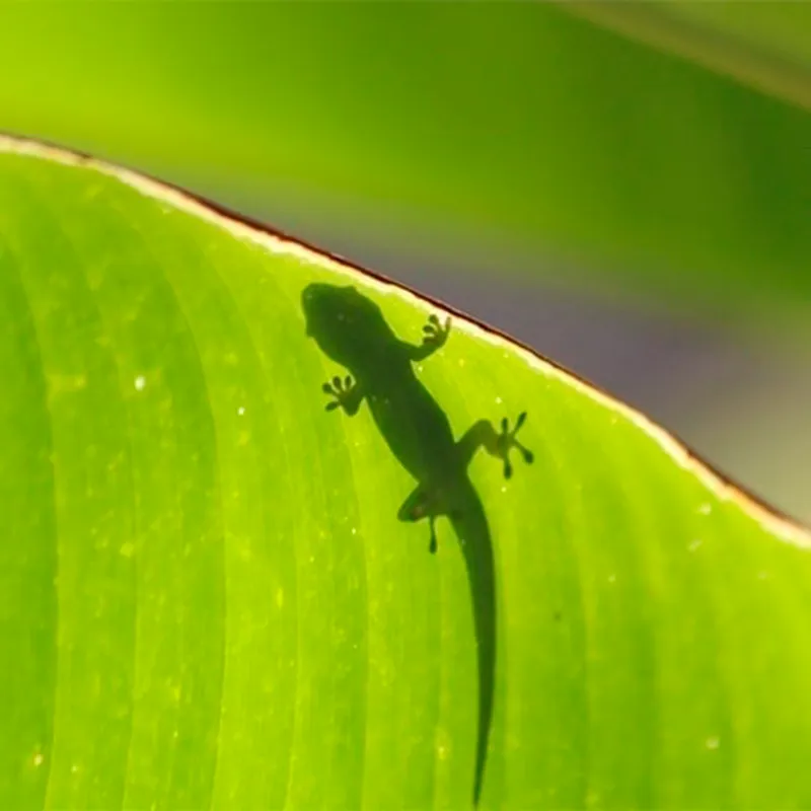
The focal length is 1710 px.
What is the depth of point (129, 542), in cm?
30.1
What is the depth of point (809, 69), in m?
0.34
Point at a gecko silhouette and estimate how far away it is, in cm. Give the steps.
Pixel: (419, 446)
Opposite edges: (354, 288), (475, 803)
Size in the image = √((475 − 354)² + (803 − 288)²) = 529 px
Physical size ≈ 10.0 cm
Depth = focal length × physical size ÷ size in the image = 1710 × 10.0 ÷ 529 = 32.3 cm
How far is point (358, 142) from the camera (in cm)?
35.6
